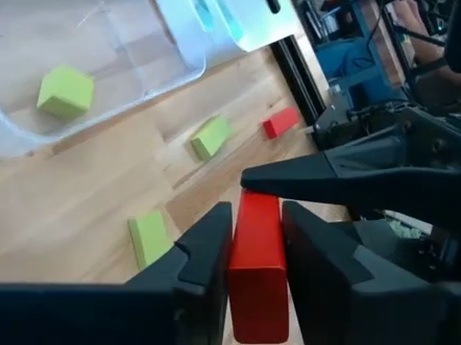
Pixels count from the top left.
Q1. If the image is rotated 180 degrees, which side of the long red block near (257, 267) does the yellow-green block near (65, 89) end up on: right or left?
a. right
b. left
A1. a.

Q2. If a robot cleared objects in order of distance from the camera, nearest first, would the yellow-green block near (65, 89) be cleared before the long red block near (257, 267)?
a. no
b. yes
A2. a.

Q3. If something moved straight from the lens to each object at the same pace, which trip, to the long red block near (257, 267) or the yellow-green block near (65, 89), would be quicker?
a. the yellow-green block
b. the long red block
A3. b.

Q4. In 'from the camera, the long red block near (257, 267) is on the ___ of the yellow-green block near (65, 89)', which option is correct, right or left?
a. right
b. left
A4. a.

